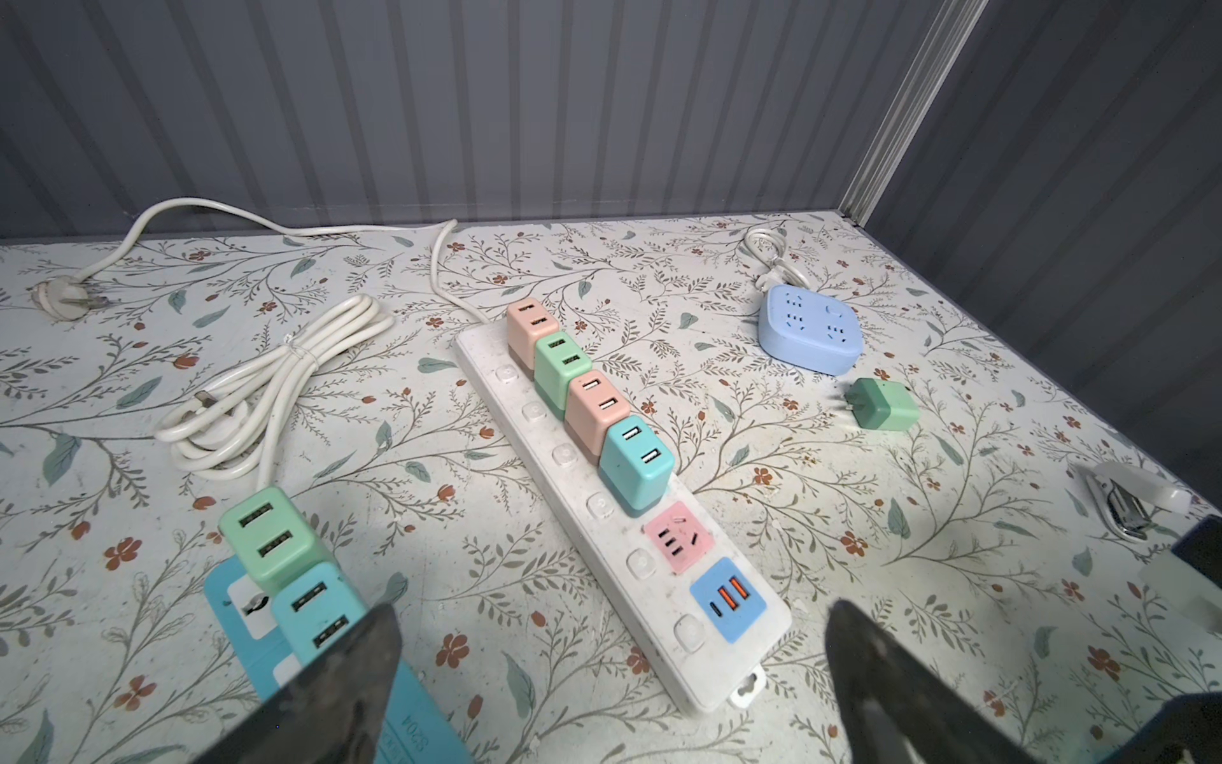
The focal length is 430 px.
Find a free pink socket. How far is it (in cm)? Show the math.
Pixel: (676, 531)
Endpoints: (660, 551), (699, 522)
Apparent span = √((699 - 660)² + (551 - 522)²) = 49 px
Real span ≈ 3.1 cm
Depth = focal length × real span / apparent span = 430 × 3.1 / 49 = 27.2 cm
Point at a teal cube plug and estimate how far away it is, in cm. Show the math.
Pixel: (880, 399)
Endpoints: (880, 429), (883, 380)
Apparent span = √((883 - 880)² + (429 - 380)²) = 49 px
Real span ≈ 4.4 cm
Depth = focal length × real span / apparent span = 430 × 4.4 / 49 = 38.6 cm
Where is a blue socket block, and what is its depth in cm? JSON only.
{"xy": [638, 463], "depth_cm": 24.4}
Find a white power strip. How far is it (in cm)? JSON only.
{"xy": [710, 672], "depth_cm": 22.1}
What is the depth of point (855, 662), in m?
0.082
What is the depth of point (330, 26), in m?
0.402
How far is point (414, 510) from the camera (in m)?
0.286
